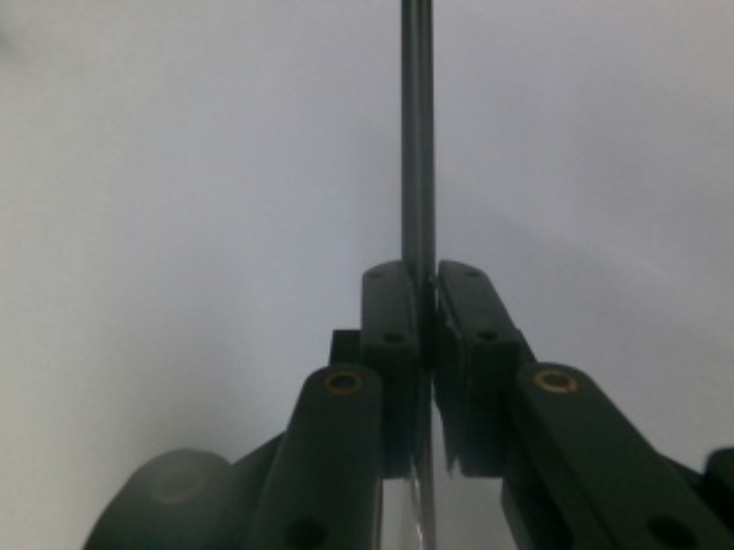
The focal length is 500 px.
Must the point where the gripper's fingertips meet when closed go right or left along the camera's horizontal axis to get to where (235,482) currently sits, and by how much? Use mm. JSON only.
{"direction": "left", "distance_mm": 27}

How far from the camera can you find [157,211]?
0.20 meters

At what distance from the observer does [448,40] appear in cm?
19.9

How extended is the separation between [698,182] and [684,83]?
0.04 meters

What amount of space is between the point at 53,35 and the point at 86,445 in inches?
8.40

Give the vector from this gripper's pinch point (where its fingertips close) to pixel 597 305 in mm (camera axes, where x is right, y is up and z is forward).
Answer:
(58, -3, 36)

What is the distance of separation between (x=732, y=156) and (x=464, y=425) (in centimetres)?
14.2

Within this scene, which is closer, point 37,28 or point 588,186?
point 588,186

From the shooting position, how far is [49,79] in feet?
0.81

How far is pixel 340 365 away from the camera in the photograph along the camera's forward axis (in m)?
0.07

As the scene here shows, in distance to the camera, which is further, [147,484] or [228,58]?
[228,58]

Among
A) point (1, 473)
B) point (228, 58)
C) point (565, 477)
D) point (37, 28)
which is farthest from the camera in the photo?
point (37, 28)

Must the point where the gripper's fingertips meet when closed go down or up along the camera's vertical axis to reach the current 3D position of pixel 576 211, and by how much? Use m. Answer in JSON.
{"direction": "up", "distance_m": 0.027}

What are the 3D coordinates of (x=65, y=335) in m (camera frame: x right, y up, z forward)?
(-0.115, -0.023, 0.191)

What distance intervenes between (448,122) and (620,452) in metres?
0.15

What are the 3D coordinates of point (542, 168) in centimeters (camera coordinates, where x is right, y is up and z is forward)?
(6.0, 3.6, 16.9)

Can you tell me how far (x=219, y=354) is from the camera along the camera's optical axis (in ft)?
0.57

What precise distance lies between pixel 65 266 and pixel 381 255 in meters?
0.13

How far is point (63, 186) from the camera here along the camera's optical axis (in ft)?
0.72

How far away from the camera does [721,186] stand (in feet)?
0.50

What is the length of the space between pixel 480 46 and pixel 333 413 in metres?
0.17

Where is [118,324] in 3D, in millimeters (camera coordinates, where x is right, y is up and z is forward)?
(-93, -18, 187)

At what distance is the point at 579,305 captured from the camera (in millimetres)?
149

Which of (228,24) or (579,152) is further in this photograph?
(228,24)

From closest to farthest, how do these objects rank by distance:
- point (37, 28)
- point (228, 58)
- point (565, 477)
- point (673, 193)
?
point (565, 477) → point (673, 193) → point (228, 58) → point (37, 28)

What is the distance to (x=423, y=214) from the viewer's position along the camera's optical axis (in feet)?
0.29

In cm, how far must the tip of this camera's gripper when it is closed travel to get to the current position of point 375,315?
3.0
